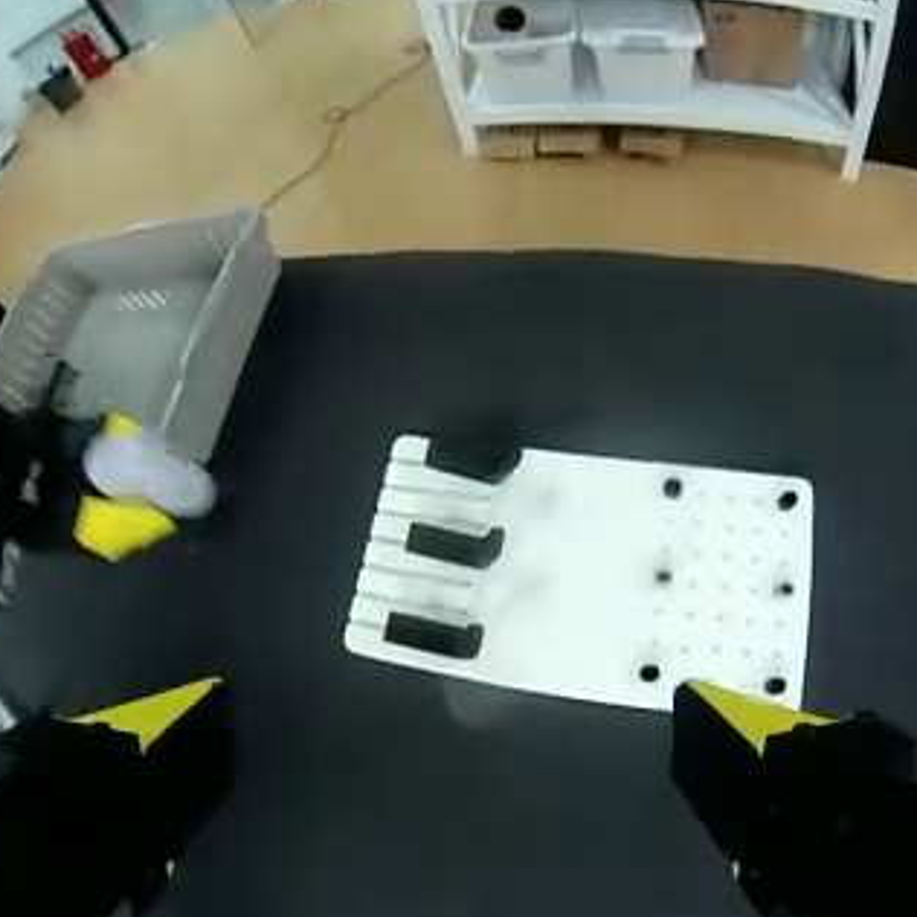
| the whole board span across | 0.160 m |
